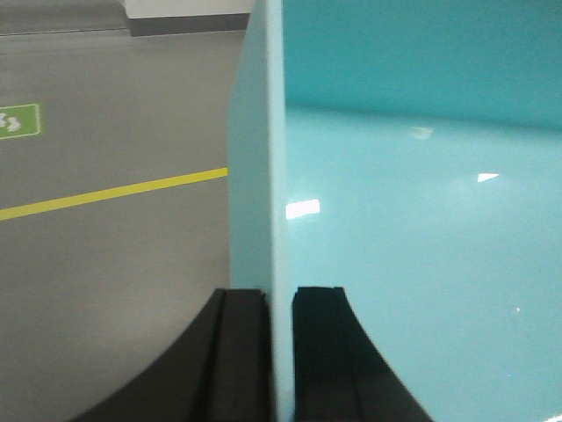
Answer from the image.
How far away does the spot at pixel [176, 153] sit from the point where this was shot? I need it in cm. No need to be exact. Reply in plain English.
The range from the camera to the spot at pixel [176, 153] is 181 centimetres.
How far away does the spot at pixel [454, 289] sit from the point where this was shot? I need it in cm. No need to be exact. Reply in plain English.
The range from the camera to the spot at pixel [454, 289] is 23 centimetres.
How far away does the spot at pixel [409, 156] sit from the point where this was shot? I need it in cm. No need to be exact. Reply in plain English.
The range from the camera to the spot at pixel [409, 156] is 24 centimetres.
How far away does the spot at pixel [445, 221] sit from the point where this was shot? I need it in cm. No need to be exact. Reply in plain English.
The range from the camera to the spot at pixel [445, 221] is 24 centimetres.
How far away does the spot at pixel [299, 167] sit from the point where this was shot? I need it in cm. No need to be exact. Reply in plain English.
The range from the camera to the spot at pixel [299, 167] is 24 centimetres.
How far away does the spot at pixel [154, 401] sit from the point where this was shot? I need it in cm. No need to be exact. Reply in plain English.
The range from the camera to the spot at pixel [154, 401] is 7 centimetres.
